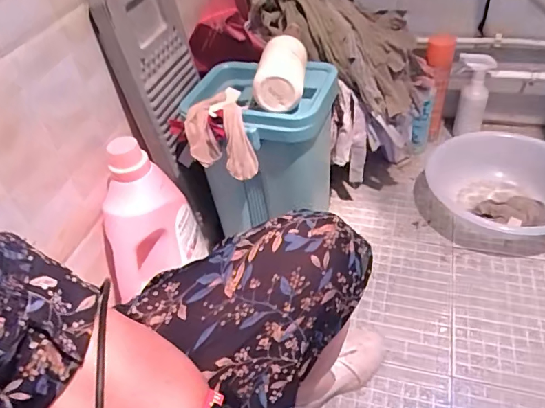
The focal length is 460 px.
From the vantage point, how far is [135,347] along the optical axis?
1.113 ft

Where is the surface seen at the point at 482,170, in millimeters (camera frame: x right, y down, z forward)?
(501, -80, 1086)

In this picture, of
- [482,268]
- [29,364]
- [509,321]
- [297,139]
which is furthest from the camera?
[482,268]

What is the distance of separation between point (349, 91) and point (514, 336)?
551 mm

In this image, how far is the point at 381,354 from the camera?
2.579ft

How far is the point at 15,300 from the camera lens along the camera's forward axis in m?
0.28

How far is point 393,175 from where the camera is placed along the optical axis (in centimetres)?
114.1

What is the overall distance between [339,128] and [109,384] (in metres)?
0.69

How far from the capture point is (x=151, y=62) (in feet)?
2.56

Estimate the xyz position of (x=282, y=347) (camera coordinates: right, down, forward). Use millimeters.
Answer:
(8, 119, 379)

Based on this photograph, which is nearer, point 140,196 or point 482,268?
point 140,196

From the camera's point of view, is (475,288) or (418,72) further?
(418,72)

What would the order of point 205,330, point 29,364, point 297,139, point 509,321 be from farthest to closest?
point 509,321, point 297,139, point 205,330, point 29,364

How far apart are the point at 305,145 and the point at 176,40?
323 mm

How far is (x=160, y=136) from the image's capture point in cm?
80.6

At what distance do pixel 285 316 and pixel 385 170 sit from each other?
851 mm

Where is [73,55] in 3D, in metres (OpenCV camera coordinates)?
(-0.286, -0.215, 0.664)

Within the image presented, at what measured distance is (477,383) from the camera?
0.75m

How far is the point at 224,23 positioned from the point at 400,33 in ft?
1.37

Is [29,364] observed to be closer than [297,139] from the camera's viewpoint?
Yes

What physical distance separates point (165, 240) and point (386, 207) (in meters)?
0.54

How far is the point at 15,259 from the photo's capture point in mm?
298

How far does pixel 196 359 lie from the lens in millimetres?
362
